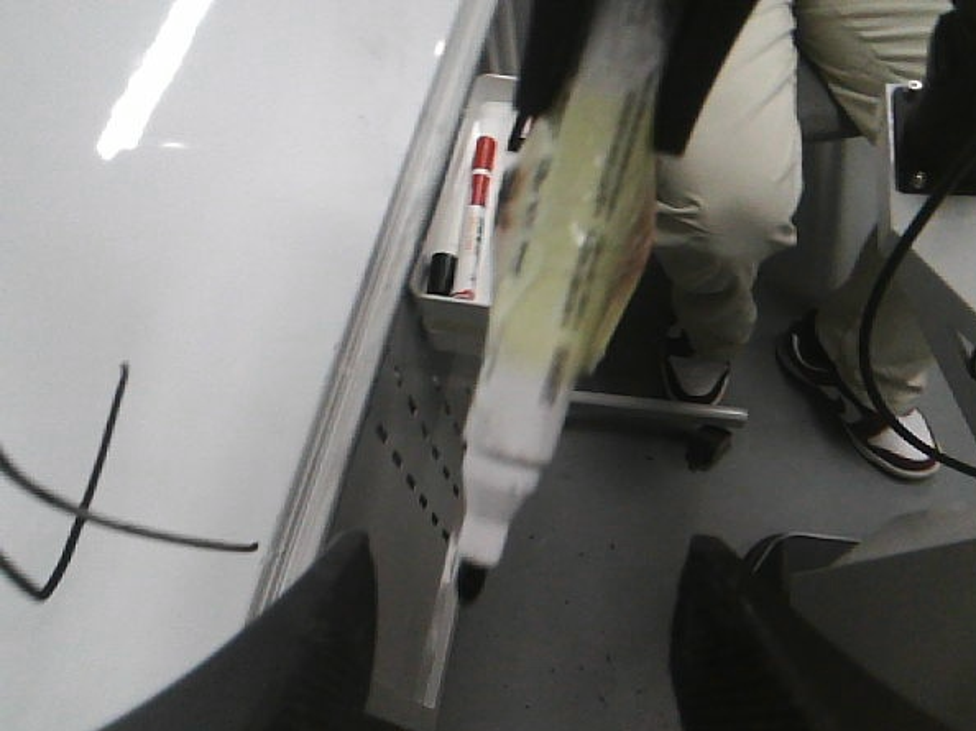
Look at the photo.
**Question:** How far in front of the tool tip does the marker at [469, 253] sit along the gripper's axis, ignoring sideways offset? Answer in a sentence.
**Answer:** It's 42.7 cm.

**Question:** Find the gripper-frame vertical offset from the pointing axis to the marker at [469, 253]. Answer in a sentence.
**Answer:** In the gripper's own frame, the vertical correction needed to align with the marker at [469, 253] is 4.8 cm down.

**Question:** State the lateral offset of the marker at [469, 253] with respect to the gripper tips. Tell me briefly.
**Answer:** For the marker at [469, 253]: 3.2 cm to the left.

